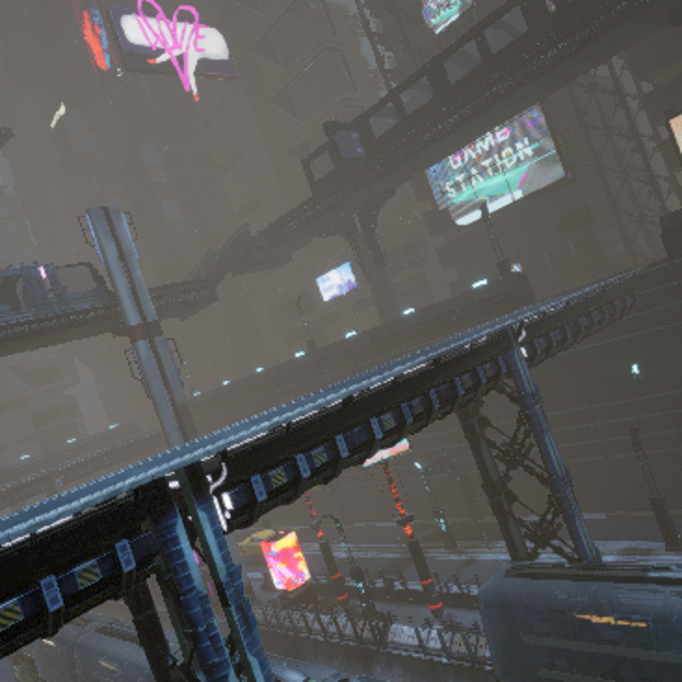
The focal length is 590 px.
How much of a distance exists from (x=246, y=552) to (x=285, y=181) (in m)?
39.4

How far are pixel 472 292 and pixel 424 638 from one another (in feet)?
66.0

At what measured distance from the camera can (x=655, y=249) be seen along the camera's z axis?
43987mm

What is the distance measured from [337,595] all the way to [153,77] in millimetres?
71839

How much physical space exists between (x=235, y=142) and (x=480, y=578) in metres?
55.9

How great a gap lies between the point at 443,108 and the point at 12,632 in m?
33.9

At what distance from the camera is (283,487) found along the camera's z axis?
43.5 ft

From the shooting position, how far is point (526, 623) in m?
19.1

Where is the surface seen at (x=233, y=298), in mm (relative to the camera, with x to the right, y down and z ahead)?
(-14505, -5568, 77607)

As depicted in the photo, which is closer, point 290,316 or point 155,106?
point 290,316

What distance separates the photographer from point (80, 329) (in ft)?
122

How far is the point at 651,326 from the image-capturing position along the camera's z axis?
30296 mm

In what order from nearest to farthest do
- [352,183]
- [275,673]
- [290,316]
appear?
[275,673] < [352,183] < [290,316]

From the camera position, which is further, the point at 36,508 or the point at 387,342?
the point at 387,342

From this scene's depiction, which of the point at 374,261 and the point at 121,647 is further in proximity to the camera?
the point at 374,261

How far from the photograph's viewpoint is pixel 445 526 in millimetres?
35707

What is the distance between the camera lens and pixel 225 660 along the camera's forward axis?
36.0 ft

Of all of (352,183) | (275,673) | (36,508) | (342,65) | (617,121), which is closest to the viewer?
(36,508)

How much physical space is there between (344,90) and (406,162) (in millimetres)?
24671

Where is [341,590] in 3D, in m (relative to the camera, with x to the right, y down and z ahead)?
(-0.12, 13.31, 31.52)

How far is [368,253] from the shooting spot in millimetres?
44960

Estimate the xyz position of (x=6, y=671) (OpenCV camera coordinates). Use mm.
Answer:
(-16354, 16140, 27254)

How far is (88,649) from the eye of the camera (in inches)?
1023
